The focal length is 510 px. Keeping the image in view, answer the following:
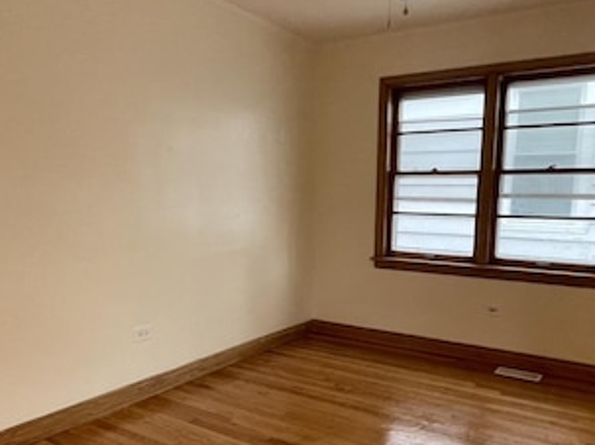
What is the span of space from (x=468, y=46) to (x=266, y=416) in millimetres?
2994

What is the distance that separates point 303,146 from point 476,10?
169cm

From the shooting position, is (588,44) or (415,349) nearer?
(588,44)

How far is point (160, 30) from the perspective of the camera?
10.6ft

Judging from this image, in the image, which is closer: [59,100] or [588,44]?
[59,100]

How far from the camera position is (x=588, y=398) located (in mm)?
3144

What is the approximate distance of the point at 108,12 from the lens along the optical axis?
2.94 meters

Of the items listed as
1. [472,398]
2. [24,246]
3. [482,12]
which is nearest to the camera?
[24,246]

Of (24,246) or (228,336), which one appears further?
(228,336)

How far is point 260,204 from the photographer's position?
4.11m

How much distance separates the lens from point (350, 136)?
4480mm

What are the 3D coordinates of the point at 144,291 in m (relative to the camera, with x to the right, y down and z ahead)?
(-0.94, 0.44, 3.19)

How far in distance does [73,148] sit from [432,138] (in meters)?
2.68

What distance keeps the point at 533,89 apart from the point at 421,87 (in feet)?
2.78

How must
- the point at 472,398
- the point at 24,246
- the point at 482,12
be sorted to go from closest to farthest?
the point at 24,246
the point at 472,398
the point at 482,12

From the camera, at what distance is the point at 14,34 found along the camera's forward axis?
254cm

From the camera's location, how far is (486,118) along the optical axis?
12.6 ft

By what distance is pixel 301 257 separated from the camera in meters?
4.64

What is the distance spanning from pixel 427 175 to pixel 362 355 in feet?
5.15

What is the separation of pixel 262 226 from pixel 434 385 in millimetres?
1798

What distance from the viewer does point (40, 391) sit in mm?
2630

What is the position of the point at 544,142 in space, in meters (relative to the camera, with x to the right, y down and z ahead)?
(1.79, -0.56, 3.68)

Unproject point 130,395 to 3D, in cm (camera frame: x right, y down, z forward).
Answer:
(-101, 107, 307)
